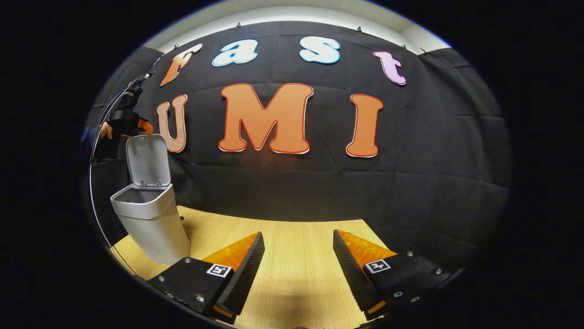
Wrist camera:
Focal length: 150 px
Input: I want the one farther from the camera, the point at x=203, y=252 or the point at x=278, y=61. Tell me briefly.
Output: The farther one is the point at x=278, y=61.
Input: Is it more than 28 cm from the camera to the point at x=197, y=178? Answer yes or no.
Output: Yes
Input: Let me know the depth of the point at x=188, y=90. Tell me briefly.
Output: The depth is 47 cm.
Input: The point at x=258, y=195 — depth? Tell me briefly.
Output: The camera is 63 cm from the point at x=258, y=195.
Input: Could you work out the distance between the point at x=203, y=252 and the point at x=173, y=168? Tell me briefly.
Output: 49 cm or so.
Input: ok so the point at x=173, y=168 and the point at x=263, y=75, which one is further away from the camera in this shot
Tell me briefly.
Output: The point at x=173, y=168 is further.
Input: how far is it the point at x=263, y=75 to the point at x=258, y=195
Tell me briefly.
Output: Estimated: 58 cm.
